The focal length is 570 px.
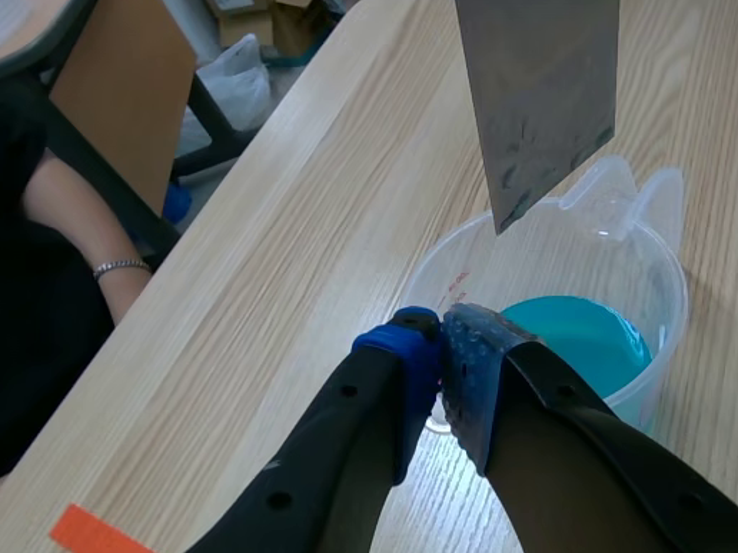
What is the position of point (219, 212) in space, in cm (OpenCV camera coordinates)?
(-11.5, -4.9, 44.3)

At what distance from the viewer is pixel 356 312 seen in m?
0.328

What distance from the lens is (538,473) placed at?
0.087 metres

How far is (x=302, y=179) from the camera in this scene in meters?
0.427

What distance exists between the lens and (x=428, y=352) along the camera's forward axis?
114mm

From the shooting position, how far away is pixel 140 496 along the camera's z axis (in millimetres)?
304

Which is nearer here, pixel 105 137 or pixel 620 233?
pixel 620 233

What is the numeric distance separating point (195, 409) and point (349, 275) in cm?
12.1

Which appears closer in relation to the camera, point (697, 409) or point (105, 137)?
point (697, 409)

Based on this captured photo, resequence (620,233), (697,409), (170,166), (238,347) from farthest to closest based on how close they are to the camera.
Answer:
(170,166) → (238,347) → (697,409) → (620,233)

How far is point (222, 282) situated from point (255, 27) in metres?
1.974

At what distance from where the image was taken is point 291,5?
2047 mm

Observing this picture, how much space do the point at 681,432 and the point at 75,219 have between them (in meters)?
0.615

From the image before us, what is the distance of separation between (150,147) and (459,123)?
3.341 feet

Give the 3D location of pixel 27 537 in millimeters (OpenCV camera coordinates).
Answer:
(-193, 148, 316)

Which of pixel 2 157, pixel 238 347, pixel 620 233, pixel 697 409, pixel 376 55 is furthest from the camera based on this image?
pixel 2 157

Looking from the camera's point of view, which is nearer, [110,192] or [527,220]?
[527,220]

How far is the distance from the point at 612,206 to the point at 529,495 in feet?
0.467

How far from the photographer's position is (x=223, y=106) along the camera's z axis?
1909 millimetres

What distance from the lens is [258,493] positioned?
6.6 cm

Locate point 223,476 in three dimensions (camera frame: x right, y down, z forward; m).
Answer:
(-0.076, 0.105, 0.293)

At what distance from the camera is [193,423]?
323 millimetres

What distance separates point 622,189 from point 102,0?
1286 mm
